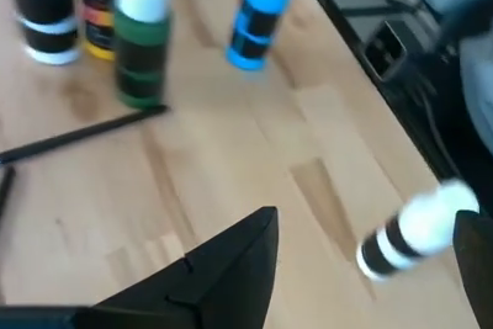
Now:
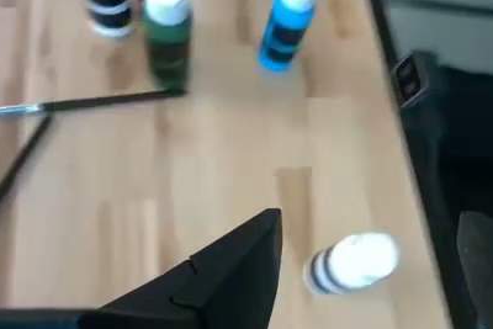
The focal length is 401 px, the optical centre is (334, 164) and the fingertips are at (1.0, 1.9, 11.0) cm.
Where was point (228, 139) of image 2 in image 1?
[229, 148]
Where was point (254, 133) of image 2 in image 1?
[252, 137]
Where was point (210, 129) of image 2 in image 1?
[204, 143]
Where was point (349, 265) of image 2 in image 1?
[423, 227]
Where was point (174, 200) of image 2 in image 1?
[194, 227]
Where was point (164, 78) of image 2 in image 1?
[139, 95]
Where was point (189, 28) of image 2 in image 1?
[167, 28]
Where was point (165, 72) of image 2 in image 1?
[143, 85]
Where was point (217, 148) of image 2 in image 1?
[219, 160]
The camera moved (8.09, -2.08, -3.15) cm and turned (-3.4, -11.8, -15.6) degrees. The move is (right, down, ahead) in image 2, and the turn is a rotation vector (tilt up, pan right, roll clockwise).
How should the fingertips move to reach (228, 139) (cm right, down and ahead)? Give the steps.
Match in image 1: (229, 148)
Lens distortion: small
With the camera's turn undone = (229, 148) rotated by (3.4, 11.8, 15.6) degrees = (324, 109)
Disparity in x = 324 - 228 = 96 px
Pixels from centre = 324 - 334 = -10 px
Depth = (focal length × move right - pixels from centre × move ahead) / disparity = (401 × 8.09 - (-10) × (-3.15)) / 96 = (3244.09 - 31.5) / 96 = 3212.59 / 96 = 33.5 cm
Right of the camera = (x - centre x) × depth / focal length = (228 - 334) × 33.5 / 401 = -8.9 cm
Down from the camera = (y - centre y) × depth / focal length = (139 - 164) × 33.5 / 401 = -2.1 cm
From the fingertips = (right, down, depth) - fingertips = (-8.9, -2.1, 33.5) - (1.0, 1.9, 11.0) = (-9.9, -4.0, 22.5) cm
Between the fingers? no
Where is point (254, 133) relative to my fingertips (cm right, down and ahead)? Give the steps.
Match in image 1: (252, 137)
Lens distortion: small
With the camera's turn undone = (252, 137) rotated by (3.4, 11.8, 15.6) degrees = (348, 104)
Disparity in x = 348 - 254 = 94 px
Pixels from centre = 348 - 334 = 14 px
Depth = (focal length × move right - pixels from centre × move ahead) / disparity = (401 × 8.09 - 14 × (-3.15)) / 94 = (3244.09 - (-44.1)) / 94 = 3288.19 / 94 = 35.0 cm
Right of the camera = (x - centre x) × depth / focal length = (254 - 334) × 35.0 / 401 = -7.0 cm
Down from the camera = (y - centre y) × depth / focal length = (133 - 164) × 35.0 / 401 = -2.7 cm
From the fingertips = (right, down, depth) - fingertips = (-7.0, -2.7, 35.0) - (1.0, 1.9, 11.0) = (-8.0, -4.6, 24.0) cm
Between the fingers? no
